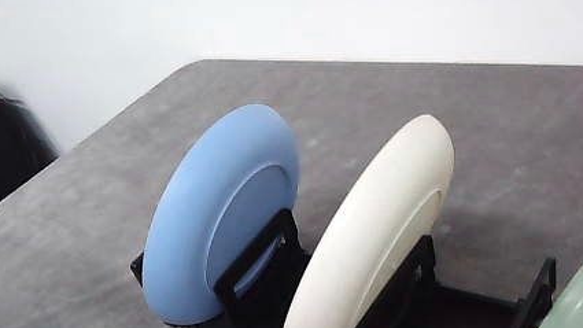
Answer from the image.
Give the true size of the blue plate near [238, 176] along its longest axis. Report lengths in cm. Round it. 18 centimetres
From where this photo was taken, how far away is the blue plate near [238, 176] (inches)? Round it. 18 inches
